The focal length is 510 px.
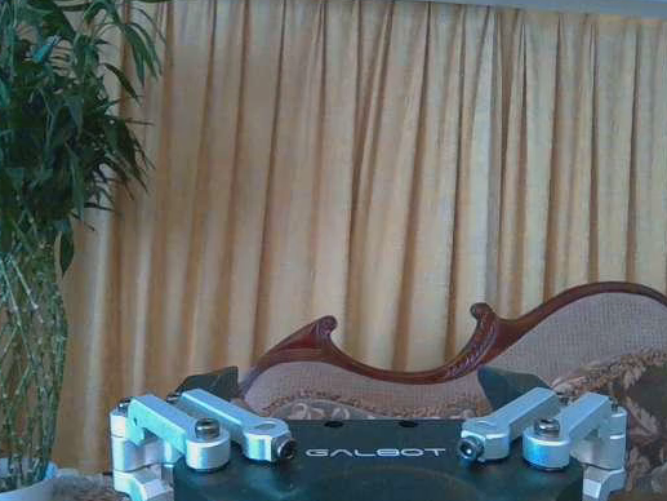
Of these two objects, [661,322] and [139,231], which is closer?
[661,322]

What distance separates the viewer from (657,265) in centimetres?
241.7

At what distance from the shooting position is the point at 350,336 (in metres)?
2.378

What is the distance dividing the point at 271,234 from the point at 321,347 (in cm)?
74.1

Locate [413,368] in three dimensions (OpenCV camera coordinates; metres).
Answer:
(0.373, 0.552, 2.365)

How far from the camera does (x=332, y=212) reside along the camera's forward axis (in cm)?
236.1

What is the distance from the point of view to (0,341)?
5.617 ft

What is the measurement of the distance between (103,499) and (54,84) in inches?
67.77

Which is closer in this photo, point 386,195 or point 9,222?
point 9,222

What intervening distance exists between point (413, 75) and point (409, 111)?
0.576 ft

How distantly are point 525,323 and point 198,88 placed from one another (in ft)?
5.768

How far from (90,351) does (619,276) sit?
2.501 metres

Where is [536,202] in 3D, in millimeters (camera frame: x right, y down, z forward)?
(963, -230, 2413)

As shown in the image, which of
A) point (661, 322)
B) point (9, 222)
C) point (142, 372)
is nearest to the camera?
point (9, 222)

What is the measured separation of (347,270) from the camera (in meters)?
2.343

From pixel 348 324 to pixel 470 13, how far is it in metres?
1.583

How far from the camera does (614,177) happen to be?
8.042ft

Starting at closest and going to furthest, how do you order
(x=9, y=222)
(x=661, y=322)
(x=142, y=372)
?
(x=9, y=222) → (x=661, y=322) → (x=142, y=372)

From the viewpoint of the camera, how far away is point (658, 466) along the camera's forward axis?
4.866ft

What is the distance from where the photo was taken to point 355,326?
2384mm

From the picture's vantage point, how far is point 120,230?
7.667 ft

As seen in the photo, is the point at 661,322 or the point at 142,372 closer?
the point at 661,322

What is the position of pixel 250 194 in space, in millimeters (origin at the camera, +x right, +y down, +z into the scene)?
(-383, -260, 2366)
